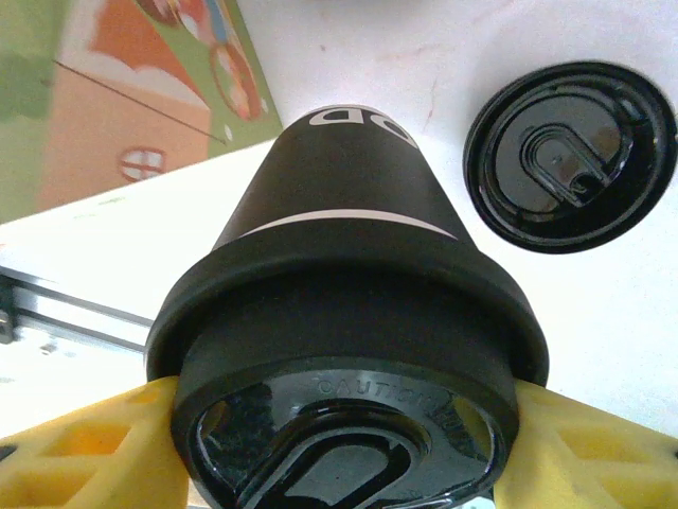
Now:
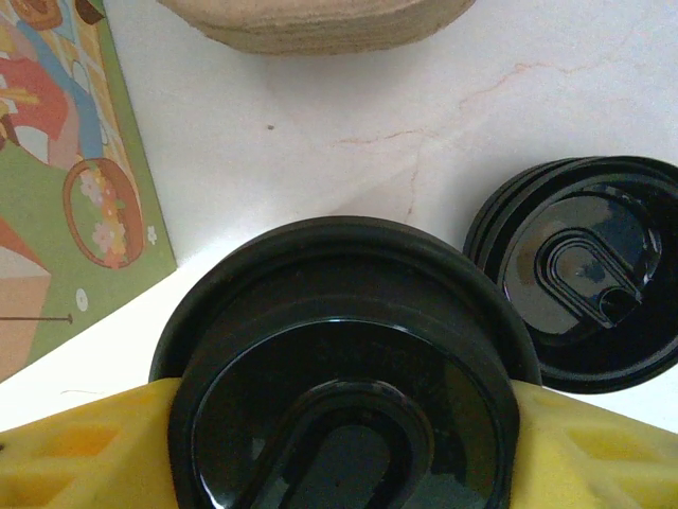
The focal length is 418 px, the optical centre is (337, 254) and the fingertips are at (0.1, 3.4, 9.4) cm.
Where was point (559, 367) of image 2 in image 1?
[538, 235]
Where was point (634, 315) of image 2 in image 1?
[600, 196]
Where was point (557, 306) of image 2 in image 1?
[537, 188]
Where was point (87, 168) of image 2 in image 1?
[220, 48]
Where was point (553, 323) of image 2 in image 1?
[534, 202]
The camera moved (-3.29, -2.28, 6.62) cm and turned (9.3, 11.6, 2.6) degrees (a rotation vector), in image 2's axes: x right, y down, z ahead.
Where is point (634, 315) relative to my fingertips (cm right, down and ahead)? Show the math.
Match in image 1: (600, 196)
Lens distortion: small
Corrected for the turn = (600, 196) rotated by (-9.3, -11.6, -2.6) degrees = (491, 258)
Parallax in x = 491 − 634 = -143 px
Pixels from centre = 491 − 337 = 154 px
Depth = (focal length × move right − pixels from centre × move ahead) ÷ parallax = (418 × (-3.29) − 154 × 6.62) ÷ (-143) = (-1375.22 − 1019.48) ÷ (-143) = -2394.7 ÷ (-143) = 16.7 cm
Right of the camera ≈ 12.0 cm
Down from the camera ≈ 2.5 cm
From the fingertips = (right, down, depth) − fingertips = (12.0, 2.5, 16.7) − (0.1, 3.4, 9.4) = (11.9, -0.9, 7.3) cm
Between the fingers? no
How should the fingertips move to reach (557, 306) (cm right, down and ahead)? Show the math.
Match in image 1: (537, 188)
Lens distortion: small
Corrected for the turn = (537, 188) rotated by (-9.3, -11.6, -2.6) degrees = (438, 252)
Parallax in x = 438 − 557 = -119 px
Pixels from centre = 438 − 337 = 101 px
Depth = (focal length × move right − pixels from centre × move ahead) ÷ parallax = (418 × (-3.29) − 101 × 6.62) ÷ (-119) = (-1375.22 − 668.62) ÷ (-119) = -2043.84 ÷ (-119) = 17.2 cm
Right of the camera ≈ 9.2 cm
Down from the camera ≈ 2.2 cm
From the fingertips = (right, down, depth) − fingertips = (9.2, 2.2, 17.2) − (0.1, 3.4, 9.4) = (9.1, -1.2, 7.8) cm
Between the fingers? no
